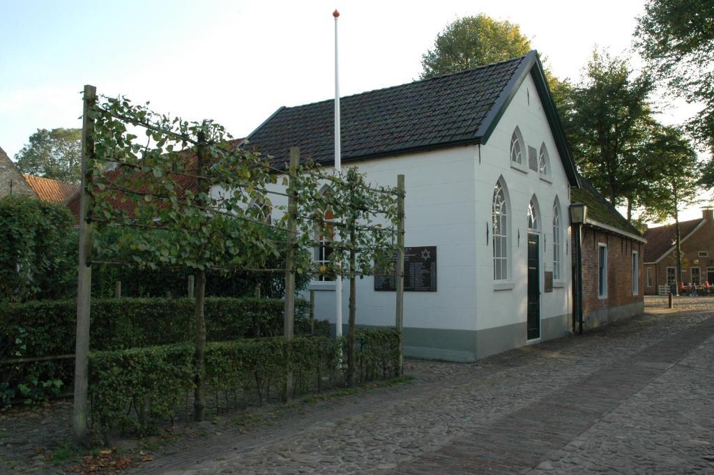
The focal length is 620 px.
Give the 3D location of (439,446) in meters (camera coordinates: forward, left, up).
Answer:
(6.25, -0.83, -2.10)

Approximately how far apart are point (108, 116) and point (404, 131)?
911cm

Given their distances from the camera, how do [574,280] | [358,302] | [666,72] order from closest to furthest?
[358,302] → [574,280] → [666,72]

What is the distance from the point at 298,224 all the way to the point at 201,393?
2722mm

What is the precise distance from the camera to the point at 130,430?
634 cm

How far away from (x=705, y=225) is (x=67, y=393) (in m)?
64.7

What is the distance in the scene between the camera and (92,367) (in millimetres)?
5902

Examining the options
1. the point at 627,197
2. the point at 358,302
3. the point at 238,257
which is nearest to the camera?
the point at 238,257

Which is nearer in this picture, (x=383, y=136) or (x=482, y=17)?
(x=383, y=136)

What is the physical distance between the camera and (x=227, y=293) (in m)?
12.7

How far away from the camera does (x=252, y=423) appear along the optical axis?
281 inches

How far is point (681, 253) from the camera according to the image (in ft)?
193

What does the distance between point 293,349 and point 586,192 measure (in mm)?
19333

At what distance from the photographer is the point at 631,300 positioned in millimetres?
25766

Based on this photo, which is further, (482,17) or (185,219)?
(482,17)

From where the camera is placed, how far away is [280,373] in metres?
7.98

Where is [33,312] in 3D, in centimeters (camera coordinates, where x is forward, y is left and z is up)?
(768, 400, -92)

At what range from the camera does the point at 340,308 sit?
11109mm

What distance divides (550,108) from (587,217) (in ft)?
14.0

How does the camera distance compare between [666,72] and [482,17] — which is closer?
[666,72]

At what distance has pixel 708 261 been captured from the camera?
5925 cm

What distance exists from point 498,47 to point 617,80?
953 centimetres

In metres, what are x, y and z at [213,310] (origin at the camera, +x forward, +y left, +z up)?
(10.38, 2.41, -1.21)
